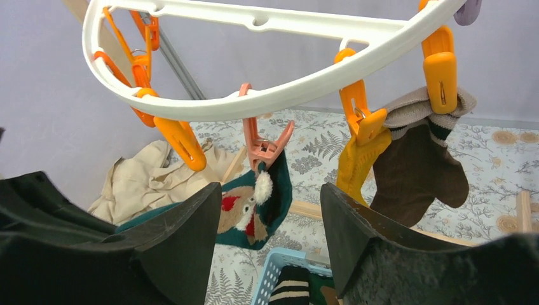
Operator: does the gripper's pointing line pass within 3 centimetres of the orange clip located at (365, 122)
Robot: no
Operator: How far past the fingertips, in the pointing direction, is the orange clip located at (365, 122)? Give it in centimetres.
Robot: Estimated 3.6 centimetres.
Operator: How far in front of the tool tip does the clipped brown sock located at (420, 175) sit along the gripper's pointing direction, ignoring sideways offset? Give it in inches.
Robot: Still 2.3 inches.
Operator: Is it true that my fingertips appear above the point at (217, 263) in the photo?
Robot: Yes.
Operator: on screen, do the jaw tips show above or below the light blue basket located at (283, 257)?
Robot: In the photo, the jaw tips are above the light blue basket located at (283, 257).
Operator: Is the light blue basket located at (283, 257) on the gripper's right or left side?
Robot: Right for the light blue basket located at (283, 257).
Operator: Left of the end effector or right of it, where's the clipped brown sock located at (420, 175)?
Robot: Looks like right.
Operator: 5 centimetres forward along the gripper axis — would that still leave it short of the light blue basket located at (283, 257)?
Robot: yes
